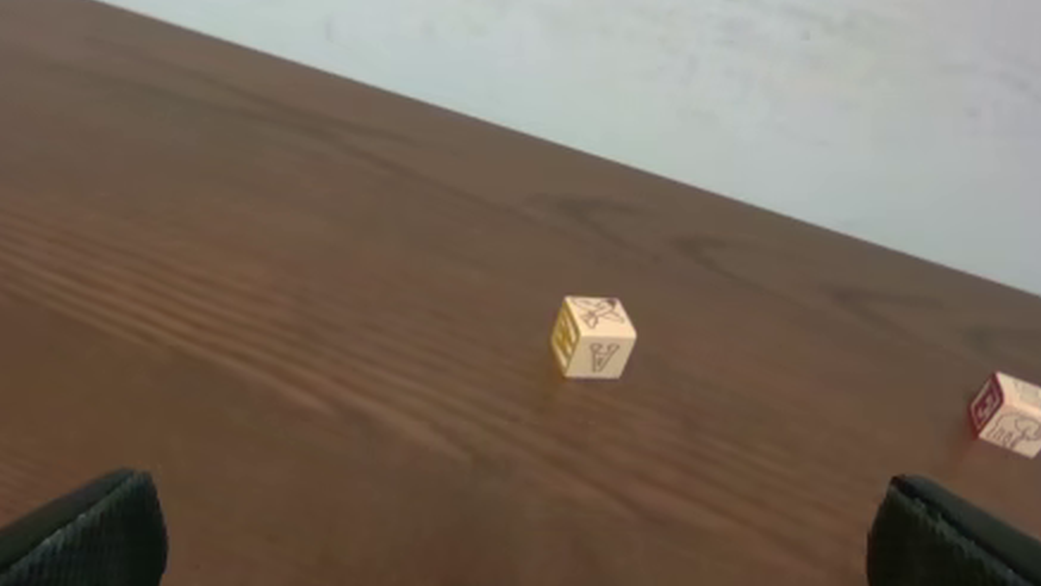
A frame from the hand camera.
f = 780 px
depth of the white pictured block at 591,332 From the look of it, the white pictured block at 591,332 is 37.6 centimeters from the camera.
In the real world, how wide is the white pictured block at 591,332? The physical width of the white pictured block at 591,332 comes out to 4.0 centimeters.
